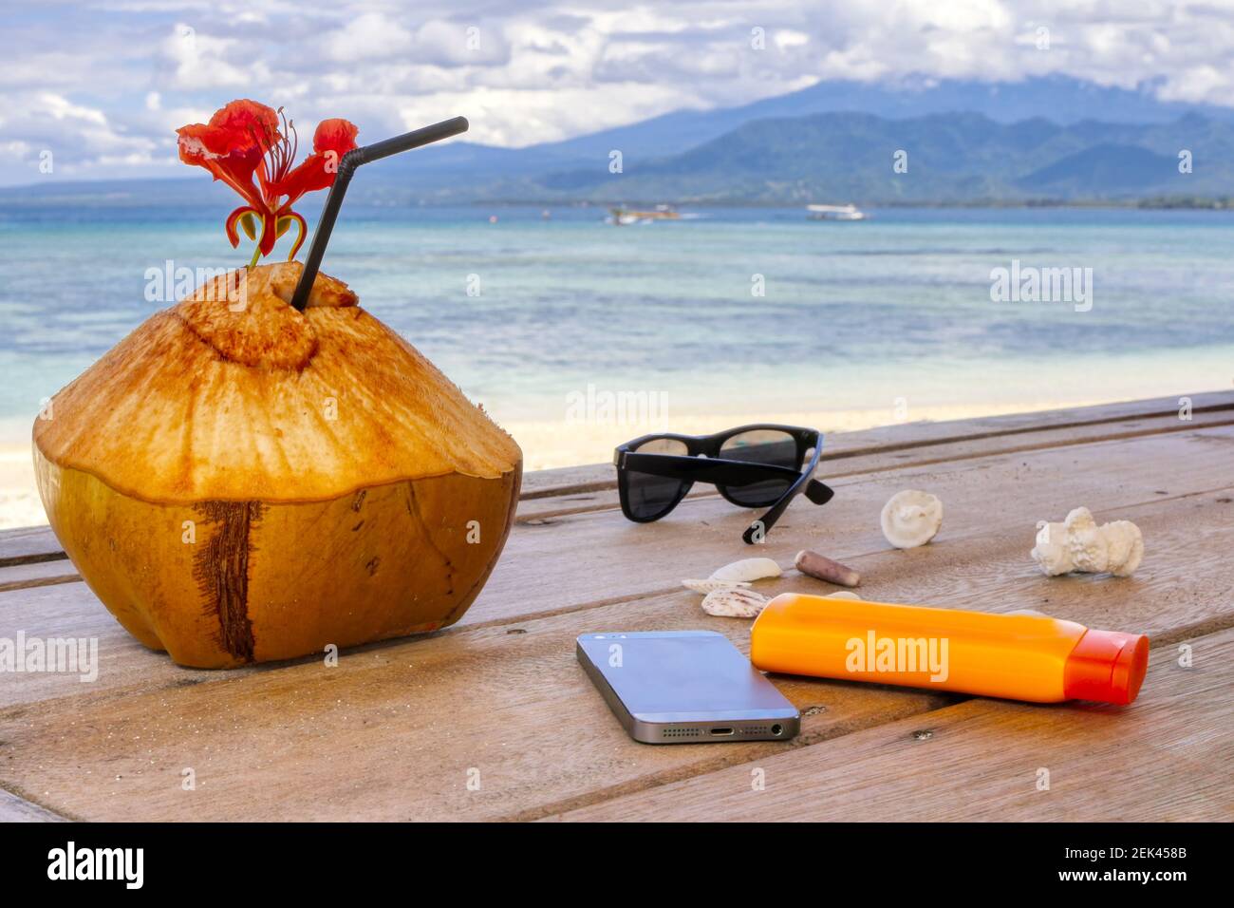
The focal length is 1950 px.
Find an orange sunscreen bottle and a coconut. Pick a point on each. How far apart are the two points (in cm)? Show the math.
Orange sunscreen bottle: at (946, 649), depth: about 77.8 cm
Coconut: at (274, 477), depth: about 79.3 cm
Gap in the image plane: about 27.9 cm
Depth gap = 79.3 - 77.8 = 1.5 cm
Total distance = sqrt(gap in the image plane^2 + depth gap^2) = sqrt(27.9^2 + 1.5^2) = 27.9 cm
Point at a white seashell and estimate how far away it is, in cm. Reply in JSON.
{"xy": [1087, 546], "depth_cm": 94.8}
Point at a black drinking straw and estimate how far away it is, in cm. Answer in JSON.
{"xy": [345, 178], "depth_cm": 79.8}
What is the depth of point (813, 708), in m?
0.772
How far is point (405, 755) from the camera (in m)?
0.724
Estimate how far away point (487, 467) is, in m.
0.847
